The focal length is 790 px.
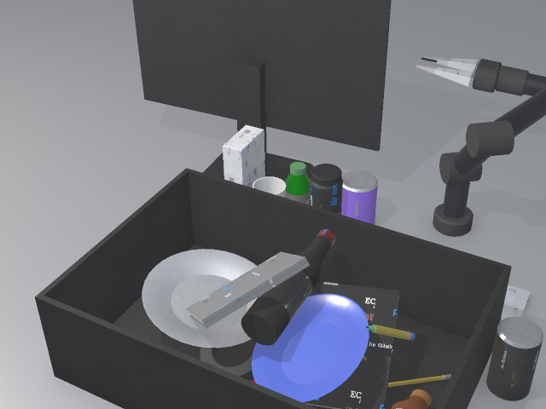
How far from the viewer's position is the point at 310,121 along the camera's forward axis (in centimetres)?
159.7

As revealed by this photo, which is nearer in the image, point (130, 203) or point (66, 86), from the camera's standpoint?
point (130, 203)

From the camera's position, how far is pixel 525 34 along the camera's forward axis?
234.8 centimetres

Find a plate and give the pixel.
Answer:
(190,287)

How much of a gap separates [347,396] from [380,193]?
614 millimetres

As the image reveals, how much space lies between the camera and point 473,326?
4.280 ft

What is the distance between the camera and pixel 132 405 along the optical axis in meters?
1.20

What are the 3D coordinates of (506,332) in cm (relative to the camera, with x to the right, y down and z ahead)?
(34.3, 18.9, 116.7)

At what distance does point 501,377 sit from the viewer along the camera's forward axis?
119.4 cm

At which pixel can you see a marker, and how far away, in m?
[392, 332], 1.144 m

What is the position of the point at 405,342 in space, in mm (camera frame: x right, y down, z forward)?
(220, 230, 1317)

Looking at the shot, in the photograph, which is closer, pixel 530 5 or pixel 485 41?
pixel 485 41

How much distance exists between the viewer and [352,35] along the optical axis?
1.45m

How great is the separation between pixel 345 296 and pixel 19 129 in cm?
105.7

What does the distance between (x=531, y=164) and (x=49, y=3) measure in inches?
65.07

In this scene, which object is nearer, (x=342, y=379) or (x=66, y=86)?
(x=342, y=379)

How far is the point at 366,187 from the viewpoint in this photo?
59.25 inches

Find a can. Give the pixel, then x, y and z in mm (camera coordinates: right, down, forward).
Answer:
(514, 358), at (353, 226, 1161)

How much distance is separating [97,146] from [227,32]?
475mm

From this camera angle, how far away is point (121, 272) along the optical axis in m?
1.34
